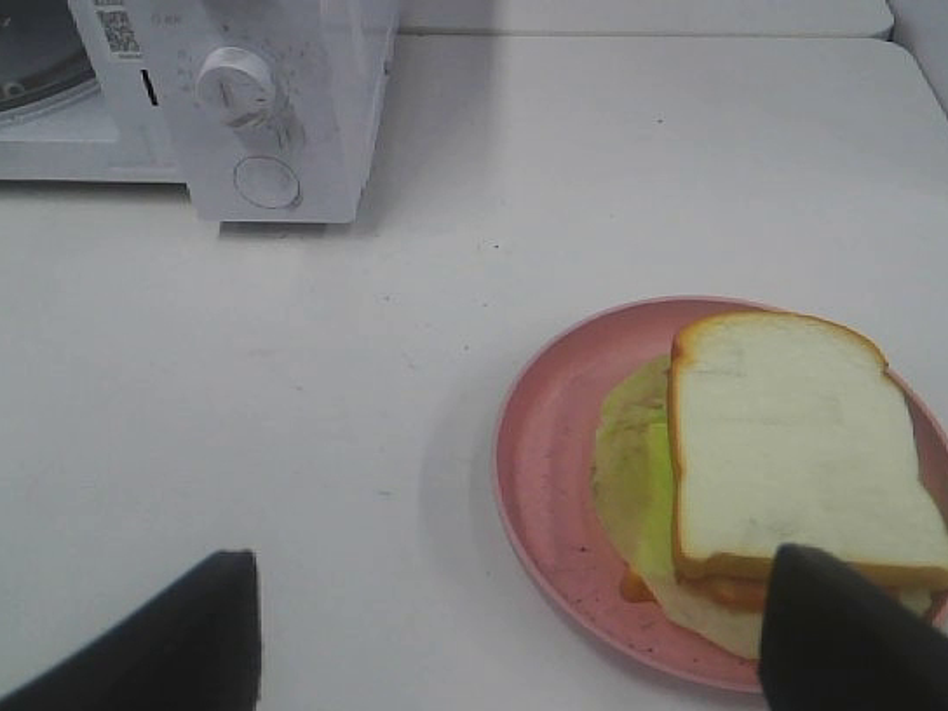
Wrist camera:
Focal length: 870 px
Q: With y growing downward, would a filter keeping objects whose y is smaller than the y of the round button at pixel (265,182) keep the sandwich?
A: No
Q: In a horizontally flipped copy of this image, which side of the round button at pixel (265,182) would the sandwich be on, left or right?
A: Left
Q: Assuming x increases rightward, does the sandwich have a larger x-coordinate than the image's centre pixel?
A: Yes
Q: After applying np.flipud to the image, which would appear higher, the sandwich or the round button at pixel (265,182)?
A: The sandwich
